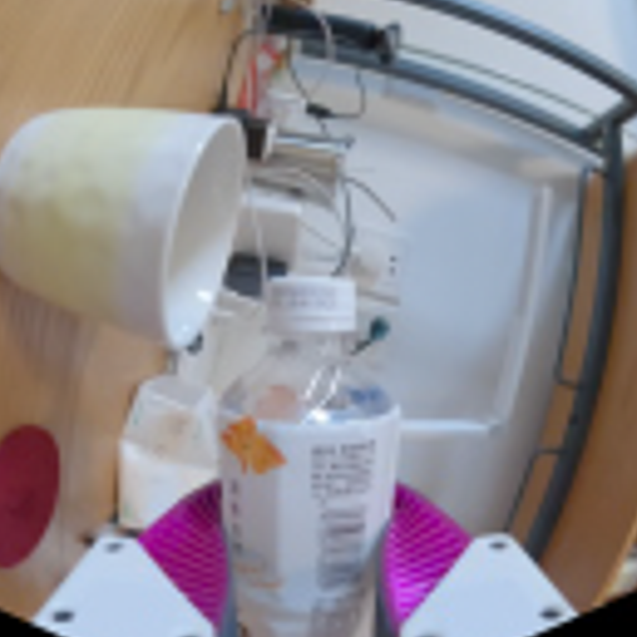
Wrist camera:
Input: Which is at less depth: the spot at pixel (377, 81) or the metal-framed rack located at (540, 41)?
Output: The metal-framed rack located at (540, 41)
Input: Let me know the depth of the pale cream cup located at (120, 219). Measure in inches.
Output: Roughly 4.4 in
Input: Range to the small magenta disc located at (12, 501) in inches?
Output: Roughly 6.4 in
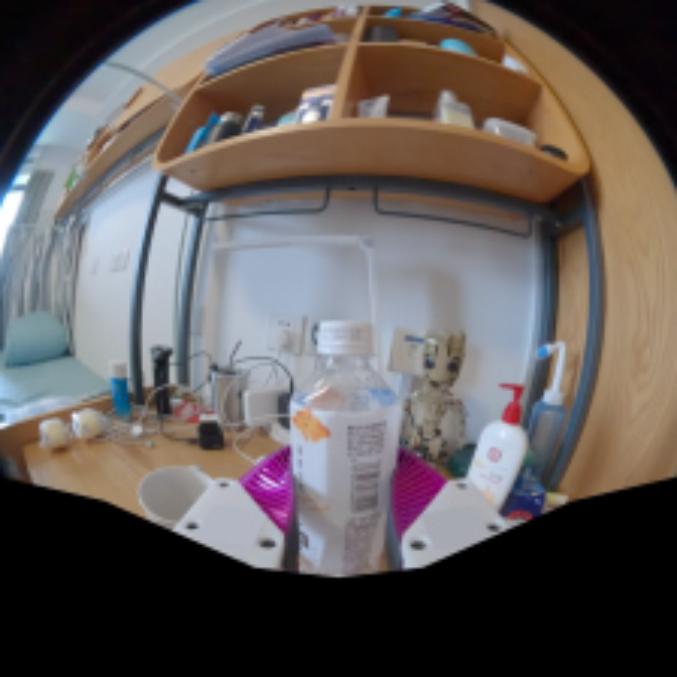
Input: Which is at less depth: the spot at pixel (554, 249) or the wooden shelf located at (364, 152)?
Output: The wooden shelf located at (364, 152)
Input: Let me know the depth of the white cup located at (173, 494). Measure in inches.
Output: Roughly 7.7 in
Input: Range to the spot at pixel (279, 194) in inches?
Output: Roughly 18.7 in
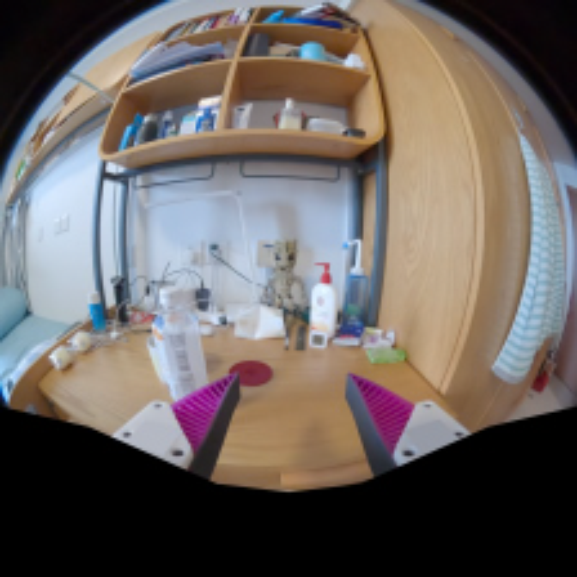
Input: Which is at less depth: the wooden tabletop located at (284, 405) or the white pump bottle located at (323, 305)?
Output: The wooden tabletop
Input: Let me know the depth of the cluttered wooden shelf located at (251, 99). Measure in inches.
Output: Roughly 22.1 in
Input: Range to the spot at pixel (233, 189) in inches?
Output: Roughly 27.0 in
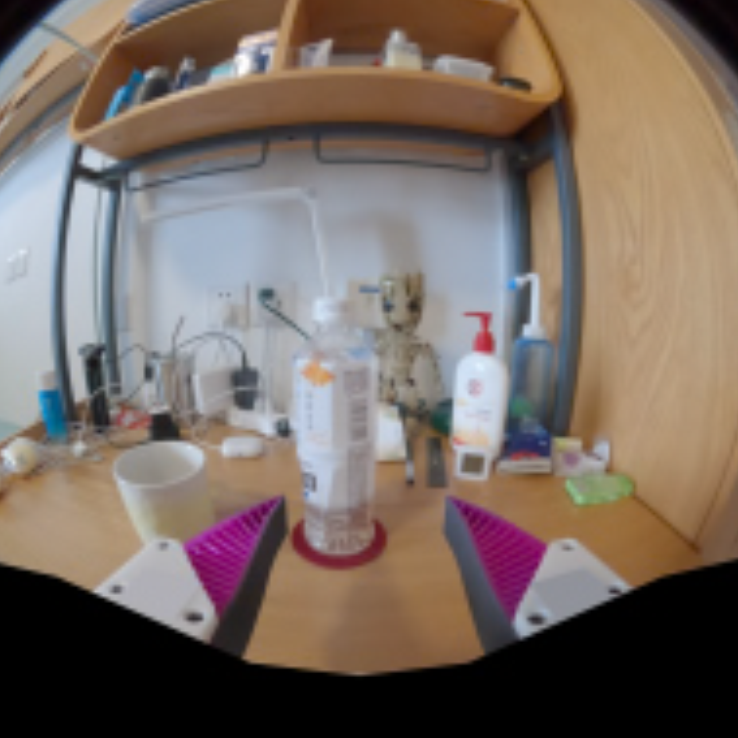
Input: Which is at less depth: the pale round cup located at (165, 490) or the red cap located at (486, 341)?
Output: The pale round cup
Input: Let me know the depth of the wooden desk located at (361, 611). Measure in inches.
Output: Roughly 7.9 in
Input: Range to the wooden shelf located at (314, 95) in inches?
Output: Roughly 13.9 in
